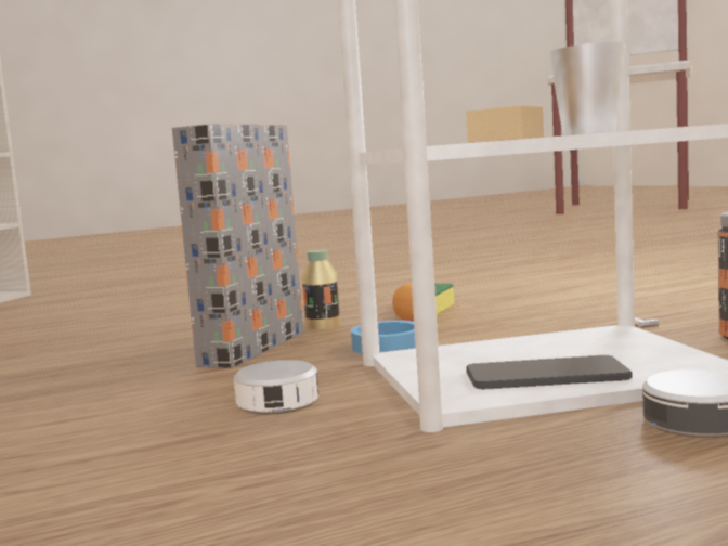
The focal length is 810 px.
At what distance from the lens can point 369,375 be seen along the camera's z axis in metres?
0.908

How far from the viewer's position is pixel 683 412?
2.161 feet

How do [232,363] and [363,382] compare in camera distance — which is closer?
[363,382]

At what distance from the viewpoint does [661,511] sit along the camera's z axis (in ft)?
1.756

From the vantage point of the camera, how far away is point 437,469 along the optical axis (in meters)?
0.628

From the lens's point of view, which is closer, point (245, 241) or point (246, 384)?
point (246, 384)

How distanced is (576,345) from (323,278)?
0.384 meters

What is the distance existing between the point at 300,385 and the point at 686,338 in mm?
485

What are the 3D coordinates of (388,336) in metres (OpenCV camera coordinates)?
(0.030, 0.078, 0.991)

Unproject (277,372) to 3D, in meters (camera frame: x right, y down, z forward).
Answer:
(-0.087, 0.100, 0.812)

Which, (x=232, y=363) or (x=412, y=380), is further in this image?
(x=232, y=363)

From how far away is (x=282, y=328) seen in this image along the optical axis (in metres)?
1.096

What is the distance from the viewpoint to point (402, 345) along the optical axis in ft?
3.267

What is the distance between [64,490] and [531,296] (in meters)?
0.863

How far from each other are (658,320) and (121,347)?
28.70 inches

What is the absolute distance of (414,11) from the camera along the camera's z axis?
662 millimetres

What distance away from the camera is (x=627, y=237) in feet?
3.266
